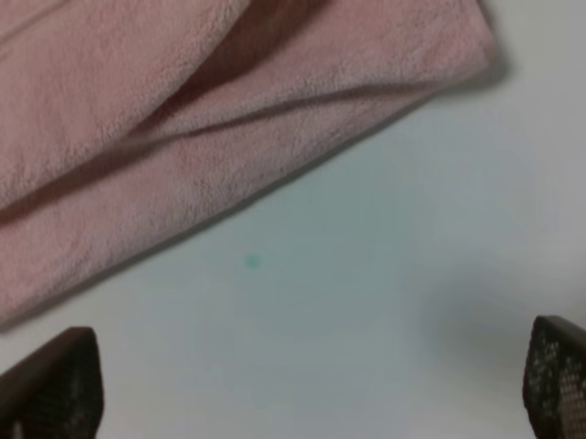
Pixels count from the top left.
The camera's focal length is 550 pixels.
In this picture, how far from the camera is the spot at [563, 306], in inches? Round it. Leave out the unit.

13

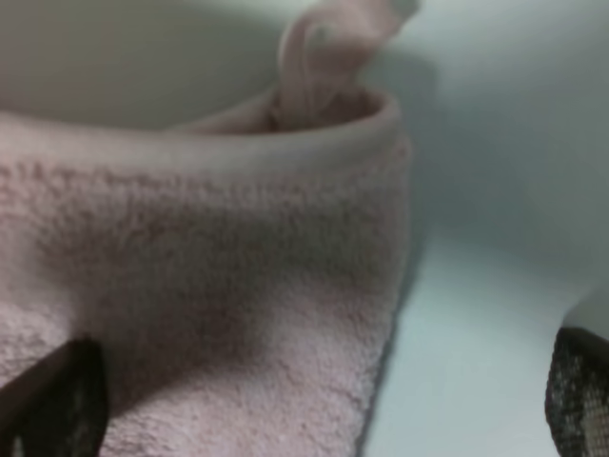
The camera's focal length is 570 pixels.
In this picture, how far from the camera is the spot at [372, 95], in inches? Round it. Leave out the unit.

4

